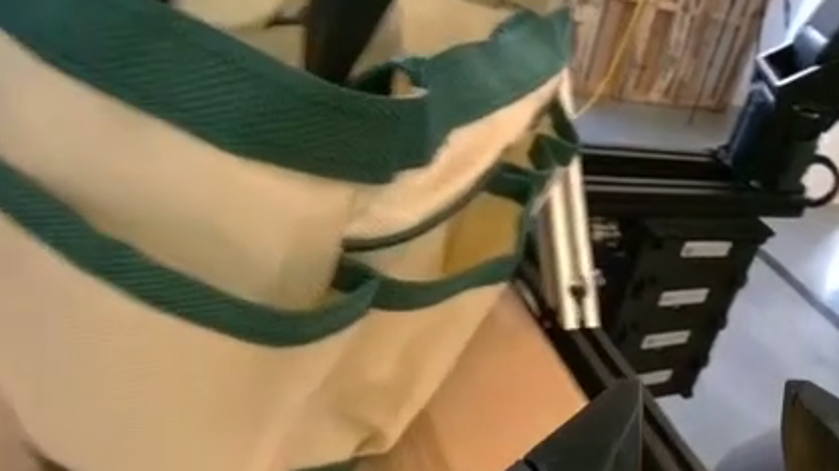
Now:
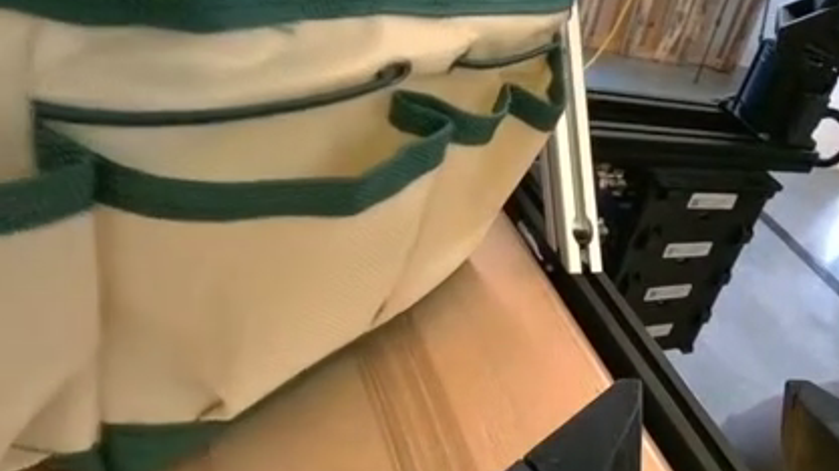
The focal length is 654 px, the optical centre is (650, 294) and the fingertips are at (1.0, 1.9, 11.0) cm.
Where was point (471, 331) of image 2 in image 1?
[471, 393]
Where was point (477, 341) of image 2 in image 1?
[477, 403]
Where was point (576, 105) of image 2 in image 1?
[570, 164]
